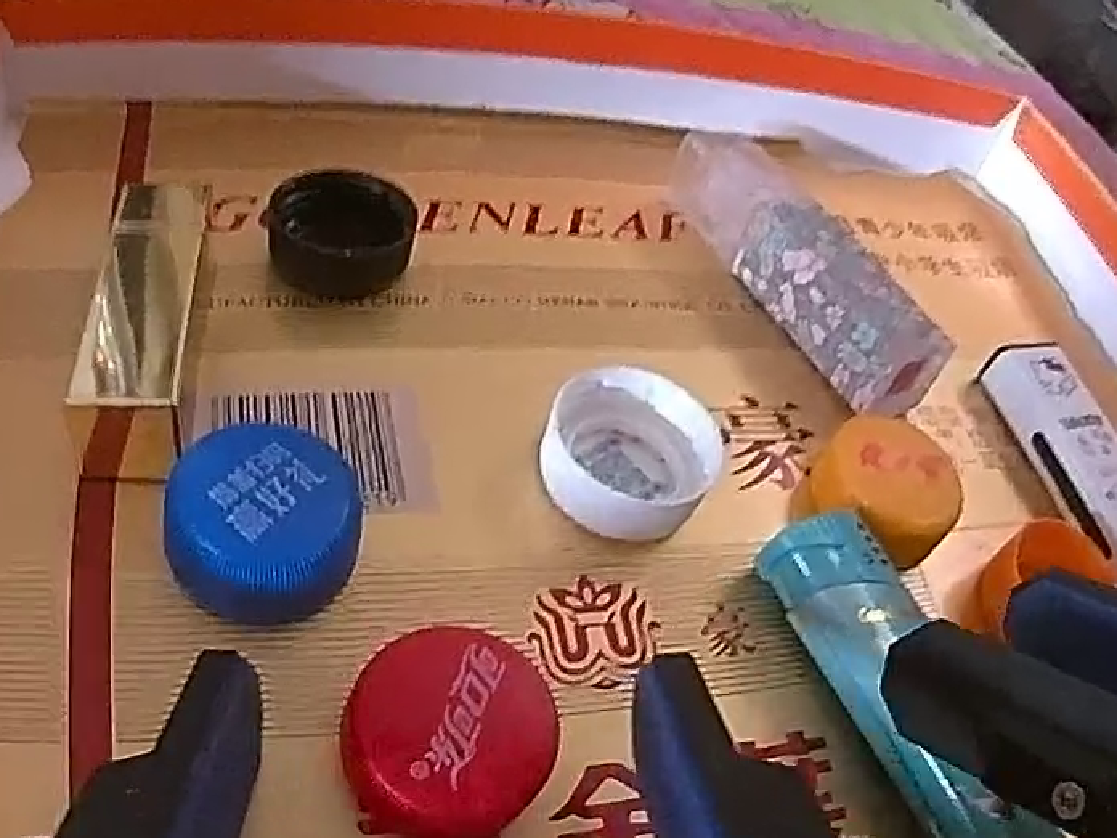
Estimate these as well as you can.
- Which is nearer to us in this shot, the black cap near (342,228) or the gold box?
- the gold box
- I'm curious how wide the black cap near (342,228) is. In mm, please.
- 30 mm
